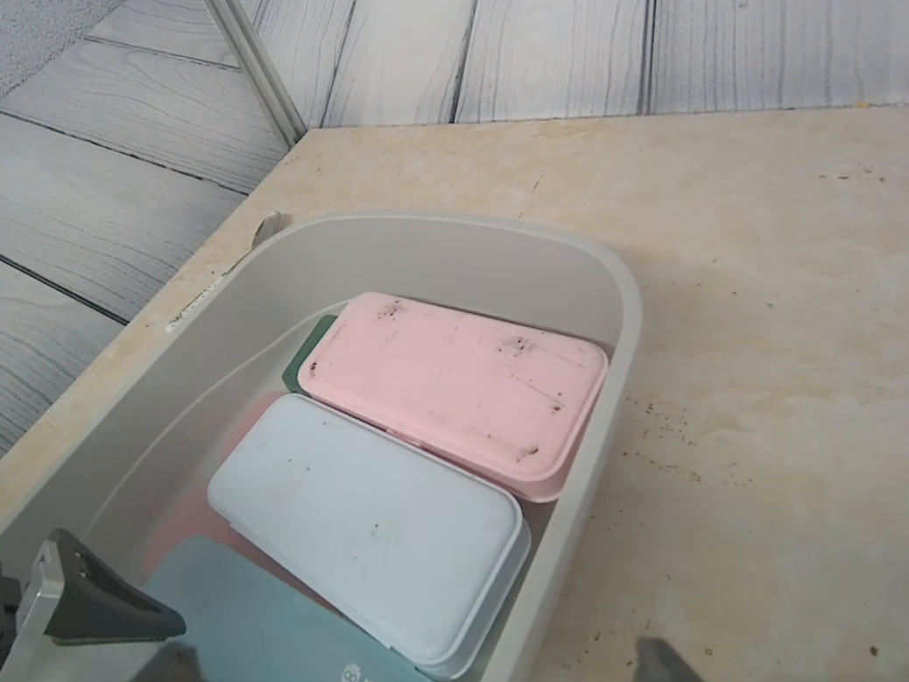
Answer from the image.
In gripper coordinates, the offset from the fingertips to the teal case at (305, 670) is 5.6 centimetres to the left, 18.7 centimetres down and 12.2 centimetres forward.
